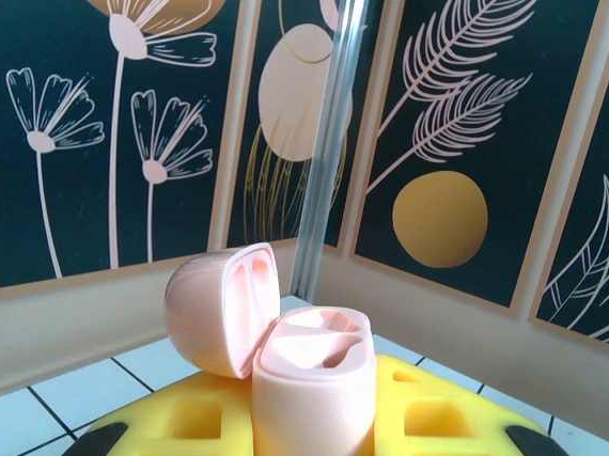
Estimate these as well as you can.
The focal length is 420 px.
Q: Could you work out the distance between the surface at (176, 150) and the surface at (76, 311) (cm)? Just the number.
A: 25.4
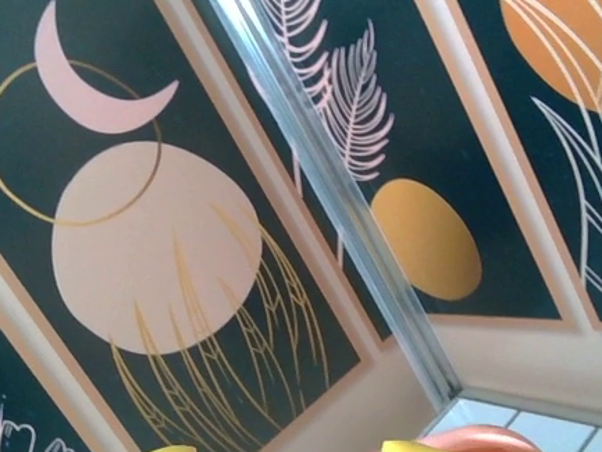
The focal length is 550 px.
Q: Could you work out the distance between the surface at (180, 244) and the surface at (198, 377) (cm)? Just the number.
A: 16.5
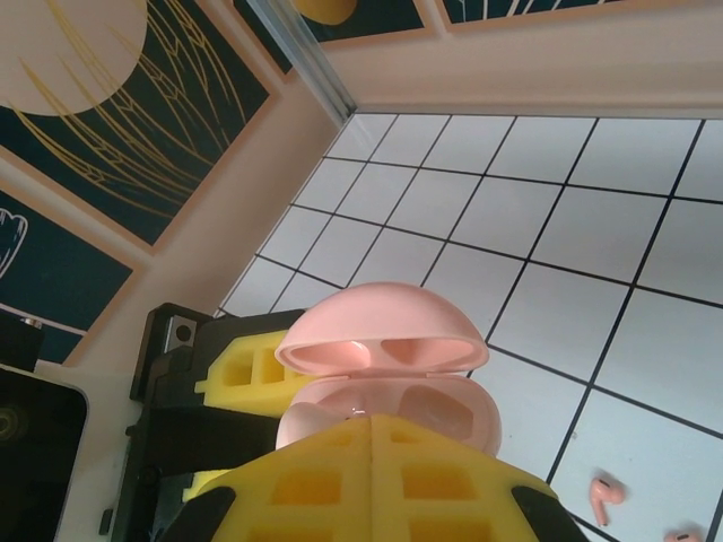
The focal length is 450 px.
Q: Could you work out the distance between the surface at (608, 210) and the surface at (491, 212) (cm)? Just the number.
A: 12.0
